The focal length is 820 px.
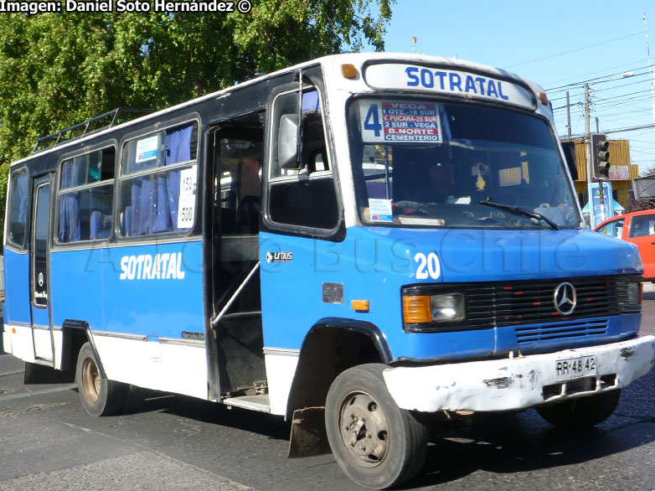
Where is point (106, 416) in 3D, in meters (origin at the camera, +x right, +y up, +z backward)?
(-2.20, -1.70, -8.15)

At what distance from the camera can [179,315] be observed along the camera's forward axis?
679cm

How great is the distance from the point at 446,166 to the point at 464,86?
0.69 metres

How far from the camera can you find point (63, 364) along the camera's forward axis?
879cm

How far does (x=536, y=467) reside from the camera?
17.4 feet

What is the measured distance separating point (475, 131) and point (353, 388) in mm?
1974

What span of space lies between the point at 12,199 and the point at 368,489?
7.14 meters

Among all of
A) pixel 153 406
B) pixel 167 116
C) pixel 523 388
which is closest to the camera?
pixel 523 388

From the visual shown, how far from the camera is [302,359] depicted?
541 cm

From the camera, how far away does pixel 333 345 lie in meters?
5.52

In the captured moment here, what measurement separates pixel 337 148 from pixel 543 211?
1555 millimetres

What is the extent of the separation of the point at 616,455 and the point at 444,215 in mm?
2001

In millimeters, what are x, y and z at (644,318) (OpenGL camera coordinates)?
(5182, -1198, -13380)

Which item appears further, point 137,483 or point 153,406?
point 153,406

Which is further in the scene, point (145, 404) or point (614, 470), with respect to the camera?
point (145, 404)

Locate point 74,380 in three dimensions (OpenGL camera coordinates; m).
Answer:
(-3.29, -1.75, -10.63)

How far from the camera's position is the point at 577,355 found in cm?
493

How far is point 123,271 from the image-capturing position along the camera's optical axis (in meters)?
7.64

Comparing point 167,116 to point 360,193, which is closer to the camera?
point 360,193

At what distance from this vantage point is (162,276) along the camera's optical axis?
23.0 feet

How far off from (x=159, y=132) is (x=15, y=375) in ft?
19.4

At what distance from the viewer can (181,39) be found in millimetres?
15467

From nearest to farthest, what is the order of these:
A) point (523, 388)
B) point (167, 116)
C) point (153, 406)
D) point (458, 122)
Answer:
point (523, 388)
point (458, 122)
point (167, 116)
point (153, 406)
